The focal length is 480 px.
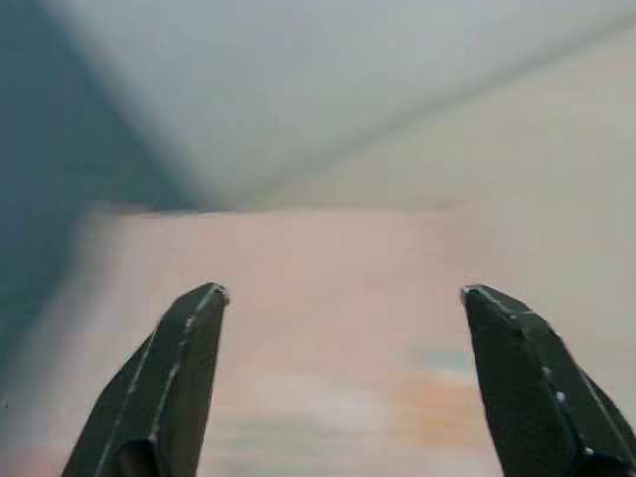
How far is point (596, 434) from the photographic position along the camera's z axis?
6.7 centimetres

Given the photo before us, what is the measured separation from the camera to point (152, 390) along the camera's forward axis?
7.3cm

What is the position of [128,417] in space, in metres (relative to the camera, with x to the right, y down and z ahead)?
(-0.028, 0.026, 0.069)

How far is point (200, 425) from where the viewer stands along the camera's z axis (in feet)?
0.292

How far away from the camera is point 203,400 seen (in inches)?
3.50

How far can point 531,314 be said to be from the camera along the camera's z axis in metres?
0.091

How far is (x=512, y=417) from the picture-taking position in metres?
0.086

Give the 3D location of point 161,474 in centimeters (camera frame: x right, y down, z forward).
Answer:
(-2.3, 3.5, 7.1)

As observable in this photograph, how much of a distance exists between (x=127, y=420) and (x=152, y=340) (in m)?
0.017

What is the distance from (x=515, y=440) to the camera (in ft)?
0.275

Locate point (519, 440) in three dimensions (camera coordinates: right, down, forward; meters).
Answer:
(0.035, 0.035, 0.082)

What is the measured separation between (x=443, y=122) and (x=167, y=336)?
2.494 feet

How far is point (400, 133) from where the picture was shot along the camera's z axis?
77.9cm

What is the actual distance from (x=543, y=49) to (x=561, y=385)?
0.843m

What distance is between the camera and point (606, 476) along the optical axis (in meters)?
0.066
